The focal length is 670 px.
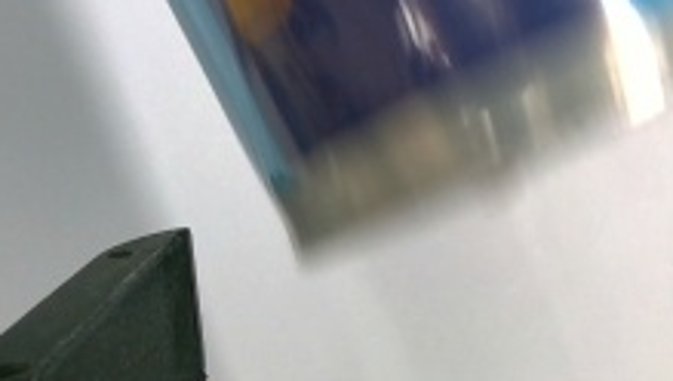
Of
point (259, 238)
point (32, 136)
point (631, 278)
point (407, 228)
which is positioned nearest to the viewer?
point (32, 136)

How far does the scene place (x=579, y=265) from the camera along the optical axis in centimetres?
27.9

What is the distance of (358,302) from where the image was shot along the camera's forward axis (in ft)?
0.74

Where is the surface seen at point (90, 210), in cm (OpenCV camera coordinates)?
(-6.7, 0.6, 19.4)

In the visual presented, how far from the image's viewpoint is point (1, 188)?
18.5cm

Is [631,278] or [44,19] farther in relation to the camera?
[631,278]

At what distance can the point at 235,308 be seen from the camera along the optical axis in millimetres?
207

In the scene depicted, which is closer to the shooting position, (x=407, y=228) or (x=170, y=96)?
(x=170, y=96)

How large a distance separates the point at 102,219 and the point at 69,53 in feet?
0.16

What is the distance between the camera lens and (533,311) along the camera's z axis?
0.859 feet

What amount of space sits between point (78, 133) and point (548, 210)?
0.18m

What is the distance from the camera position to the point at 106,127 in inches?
7.88

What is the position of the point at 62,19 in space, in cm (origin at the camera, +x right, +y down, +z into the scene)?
(-7.6, -4.8, 20.0)

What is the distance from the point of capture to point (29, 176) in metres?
0.19

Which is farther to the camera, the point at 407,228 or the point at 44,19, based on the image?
the point at 407,228

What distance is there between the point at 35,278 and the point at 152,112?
2.23 inches

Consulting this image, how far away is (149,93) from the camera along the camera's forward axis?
20.8 centimetres

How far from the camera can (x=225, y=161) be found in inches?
8.44

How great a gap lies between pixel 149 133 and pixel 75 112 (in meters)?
0.02

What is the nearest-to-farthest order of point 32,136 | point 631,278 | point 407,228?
point 32,136, point 407,228, point 631,278

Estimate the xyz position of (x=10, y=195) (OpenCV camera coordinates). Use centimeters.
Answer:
(-8.4, 0.2, 18.6)

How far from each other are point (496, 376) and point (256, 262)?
10.4 cm
